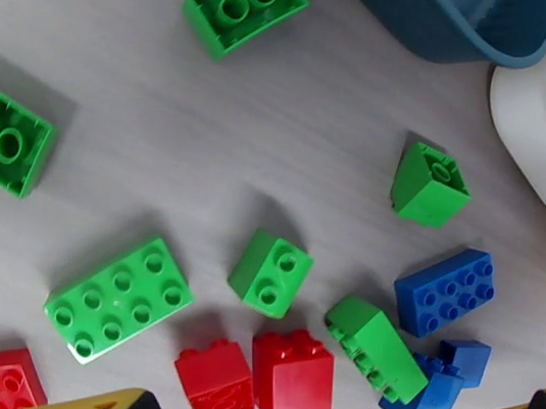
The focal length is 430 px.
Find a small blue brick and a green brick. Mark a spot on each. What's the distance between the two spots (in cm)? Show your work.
Small blue brick: pixel (440, 294), depth: about 24.3 cm
Green brick: pixel (228, 11), depth: about 17.2 cm
Gap in the image plane: about 17.5 cm
Depth gap = 24.3 - 17.2 = 7.1 cm
Total distance = sqrt(gap in the image plane^2 + depth gap^2) = sqrt(17.5^2 + 7.1^2) = 18.9 cm
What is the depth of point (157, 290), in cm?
17.0
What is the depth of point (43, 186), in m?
0.156
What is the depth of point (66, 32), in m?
0.150
